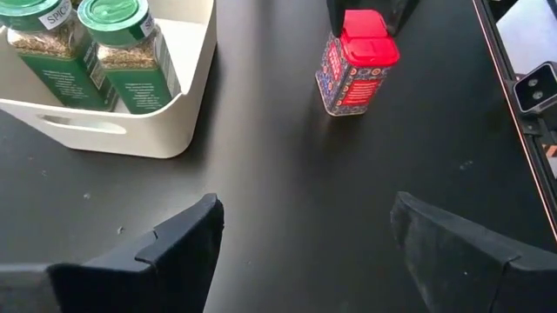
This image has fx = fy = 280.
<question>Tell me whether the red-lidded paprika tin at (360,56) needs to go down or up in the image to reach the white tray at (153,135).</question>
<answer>down</answer>
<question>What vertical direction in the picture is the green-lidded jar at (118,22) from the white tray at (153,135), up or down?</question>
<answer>up</answer>
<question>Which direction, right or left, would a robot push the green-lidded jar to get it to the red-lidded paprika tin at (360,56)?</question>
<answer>right</answer>
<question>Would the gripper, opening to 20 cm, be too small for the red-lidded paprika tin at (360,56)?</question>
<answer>no</answer>
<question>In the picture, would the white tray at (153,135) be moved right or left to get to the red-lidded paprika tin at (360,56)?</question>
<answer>right</answer>
